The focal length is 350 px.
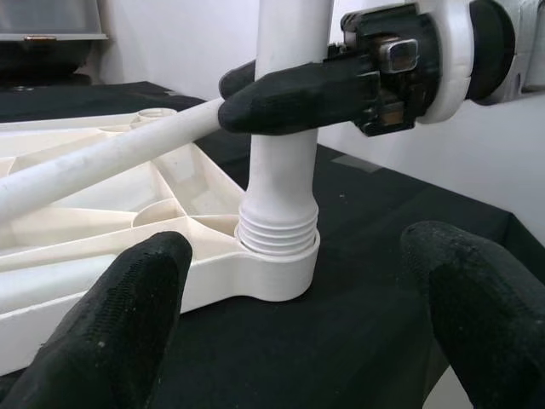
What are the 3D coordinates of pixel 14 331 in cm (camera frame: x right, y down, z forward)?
(-12.7, 6.1, 16.6)

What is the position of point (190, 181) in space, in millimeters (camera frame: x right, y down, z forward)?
(-80, -22, 326)

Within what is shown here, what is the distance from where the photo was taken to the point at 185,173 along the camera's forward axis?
334 millimetres

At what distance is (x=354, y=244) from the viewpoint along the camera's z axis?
1.038 ft

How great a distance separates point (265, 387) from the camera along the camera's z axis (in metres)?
0.19

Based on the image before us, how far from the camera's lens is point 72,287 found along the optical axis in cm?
20.2

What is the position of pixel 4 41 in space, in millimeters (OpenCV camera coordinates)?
(-640, -389, 812)

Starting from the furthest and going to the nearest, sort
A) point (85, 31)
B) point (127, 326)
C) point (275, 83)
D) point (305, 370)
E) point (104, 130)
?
1. point (85, 31)
2. point (104, 130)
3. point (305, 370)
4. point (275, 83)
5. point (127, 326)

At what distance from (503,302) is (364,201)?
0.35 m

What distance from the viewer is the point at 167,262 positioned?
0.08m

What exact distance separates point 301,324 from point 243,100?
0.15m

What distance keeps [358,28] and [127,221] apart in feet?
0.57

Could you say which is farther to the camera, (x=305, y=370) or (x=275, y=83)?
(x=305, y=370)

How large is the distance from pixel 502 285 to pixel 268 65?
0.482ft

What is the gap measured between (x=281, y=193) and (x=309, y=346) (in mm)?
97

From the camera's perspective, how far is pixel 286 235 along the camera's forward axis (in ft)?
0.74

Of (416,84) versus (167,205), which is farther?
(167,205)

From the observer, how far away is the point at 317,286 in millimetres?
257

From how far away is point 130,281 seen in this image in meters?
0.07

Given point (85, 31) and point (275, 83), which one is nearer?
point (275, 83)

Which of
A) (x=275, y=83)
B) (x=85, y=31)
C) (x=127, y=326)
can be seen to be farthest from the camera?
(x=85, y=31)

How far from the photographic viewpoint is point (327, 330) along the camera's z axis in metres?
0.23

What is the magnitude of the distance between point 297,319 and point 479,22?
19.1 cm
